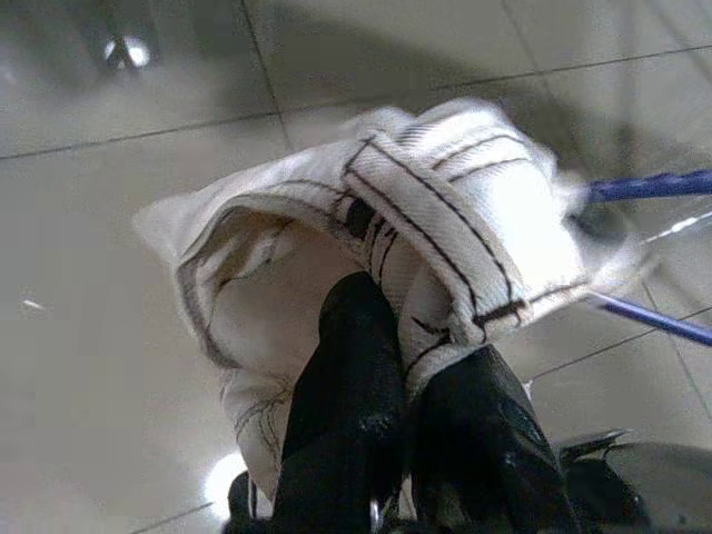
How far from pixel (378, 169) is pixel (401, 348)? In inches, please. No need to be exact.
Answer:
1 inch.
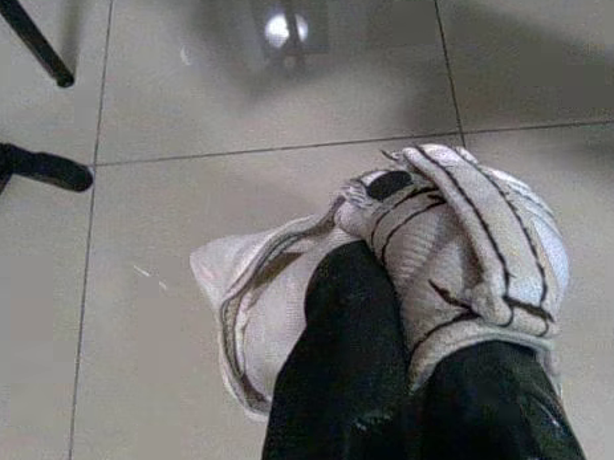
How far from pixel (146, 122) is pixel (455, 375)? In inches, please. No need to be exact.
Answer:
35 inches.
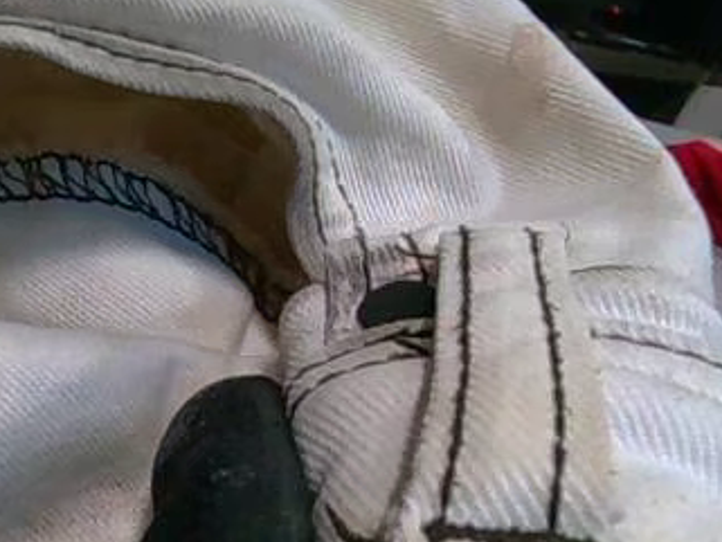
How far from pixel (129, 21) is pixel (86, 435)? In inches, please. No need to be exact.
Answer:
2 inches.
